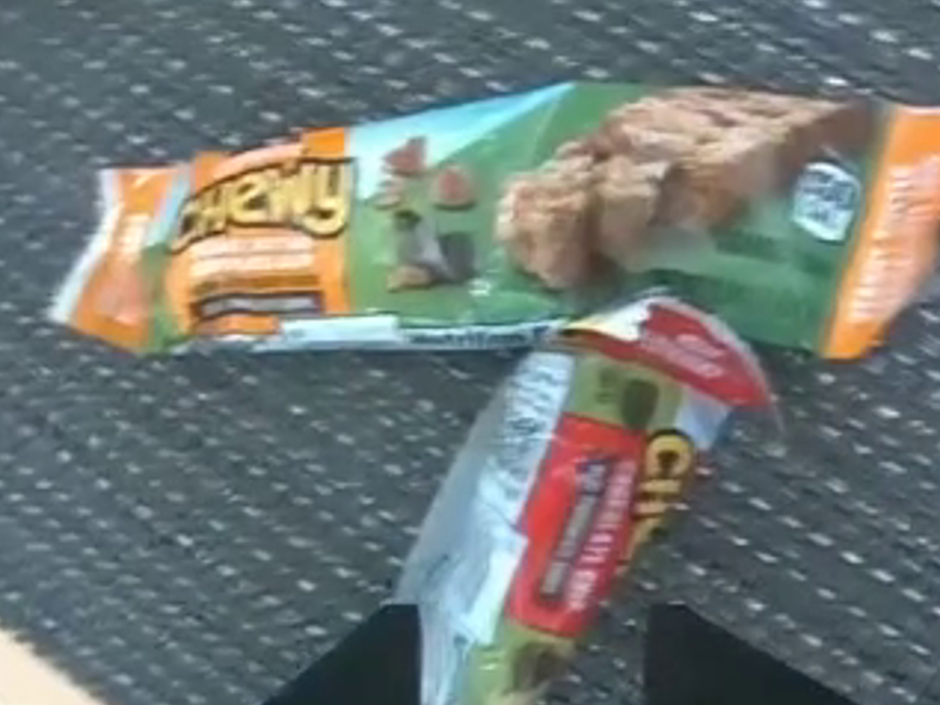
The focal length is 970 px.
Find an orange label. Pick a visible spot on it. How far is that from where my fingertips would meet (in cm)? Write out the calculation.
Where the fingertips would meet: pixel (536, 641), depth: about 10.9 cm
Orange label: pixel (929, 131), depth: about 12.8 cm
Forward = object depth - fingertip depth = 12.8 - 10.9 = 1.9 cm
Right of the fingertips: about 5.4 cm
Down from the fingertips: about -6.5 cm
Straight-line distance = sqrt(forward^2 + right^2 + down^2) = sqrt(1.9^2 + 5.4^2 + (-6.5)^2) = 8.7 cm
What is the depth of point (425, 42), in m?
0.155
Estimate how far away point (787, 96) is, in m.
0.131
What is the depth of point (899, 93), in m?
0.134
